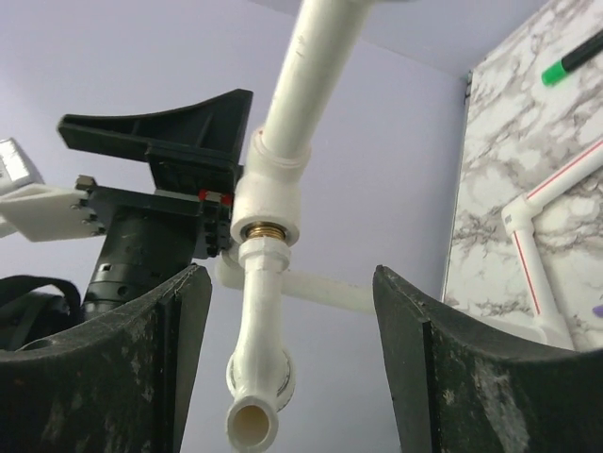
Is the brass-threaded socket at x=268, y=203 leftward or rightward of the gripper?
left

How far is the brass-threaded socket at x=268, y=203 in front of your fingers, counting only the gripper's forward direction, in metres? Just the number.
0.053

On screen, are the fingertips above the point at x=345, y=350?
yes

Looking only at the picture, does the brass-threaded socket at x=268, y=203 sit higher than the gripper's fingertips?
yes

